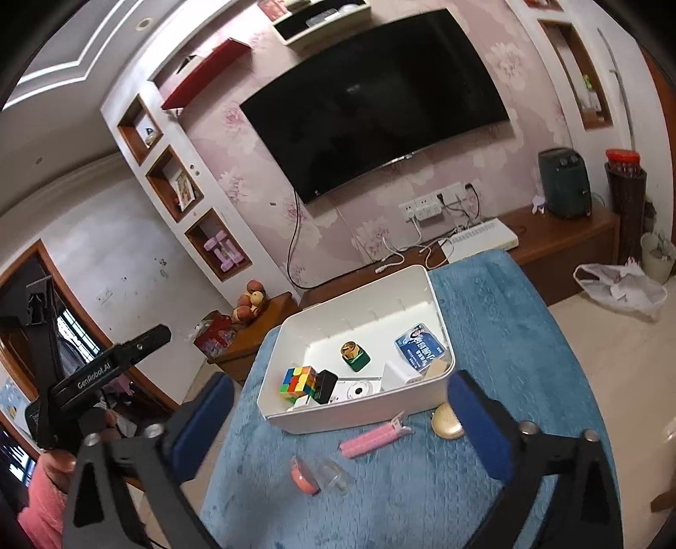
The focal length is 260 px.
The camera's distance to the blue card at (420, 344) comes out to 0.383m.
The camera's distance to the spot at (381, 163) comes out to 1.029m.
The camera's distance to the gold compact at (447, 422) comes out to 0.283m.
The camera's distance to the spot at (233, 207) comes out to 1.199m.
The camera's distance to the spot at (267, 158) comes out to 1.112m.
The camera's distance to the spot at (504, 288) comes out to 0.410m.
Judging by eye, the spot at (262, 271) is 1.414m from the camera.
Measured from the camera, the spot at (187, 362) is 2.144m away.
